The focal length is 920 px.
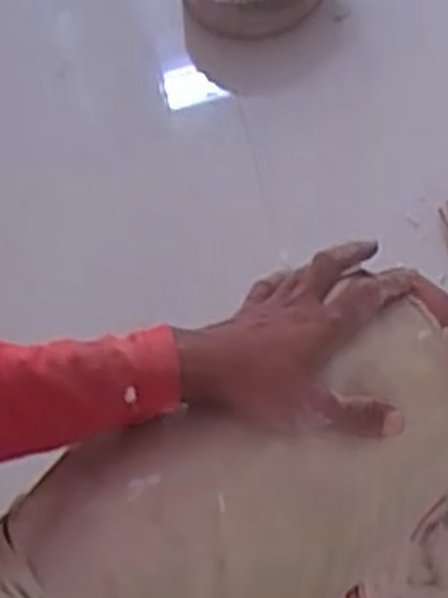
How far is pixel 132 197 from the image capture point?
5.262 feet

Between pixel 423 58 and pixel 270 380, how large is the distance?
2.283 feet

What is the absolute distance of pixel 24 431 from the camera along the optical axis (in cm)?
51.5

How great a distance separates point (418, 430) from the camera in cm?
56.8

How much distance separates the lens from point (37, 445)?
52.5cm

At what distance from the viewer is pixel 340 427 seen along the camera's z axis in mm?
541

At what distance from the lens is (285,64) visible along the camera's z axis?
109.4 centimetres

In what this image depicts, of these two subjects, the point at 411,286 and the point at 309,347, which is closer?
the point at 309,347

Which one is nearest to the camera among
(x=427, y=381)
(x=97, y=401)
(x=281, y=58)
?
(x=97, y=401)

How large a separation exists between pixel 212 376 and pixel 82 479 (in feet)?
0.355

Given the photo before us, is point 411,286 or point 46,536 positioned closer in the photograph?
point 46,536

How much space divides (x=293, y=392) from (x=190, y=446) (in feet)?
0.228

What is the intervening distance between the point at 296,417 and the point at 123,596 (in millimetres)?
142

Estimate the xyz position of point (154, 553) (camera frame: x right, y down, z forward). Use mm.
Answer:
(-39, 144, 519)

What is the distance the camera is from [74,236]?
1.751 metres

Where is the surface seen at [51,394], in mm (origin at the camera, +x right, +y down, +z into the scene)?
(-93, 53, 511)

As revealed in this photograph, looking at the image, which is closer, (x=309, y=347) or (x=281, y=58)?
(x=309, y=347)

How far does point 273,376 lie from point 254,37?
0.650 metres

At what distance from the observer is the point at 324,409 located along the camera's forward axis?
0.533 m

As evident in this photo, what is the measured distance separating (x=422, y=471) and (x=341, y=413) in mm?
74

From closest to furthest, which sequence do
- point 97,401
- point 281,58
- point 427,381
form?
point 97,401, point 427,381, point 281,58

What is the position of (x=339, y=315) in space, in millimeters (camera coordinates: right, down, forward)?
(72, 10, 564)

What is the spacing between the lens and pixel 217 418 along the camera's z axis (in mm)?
545
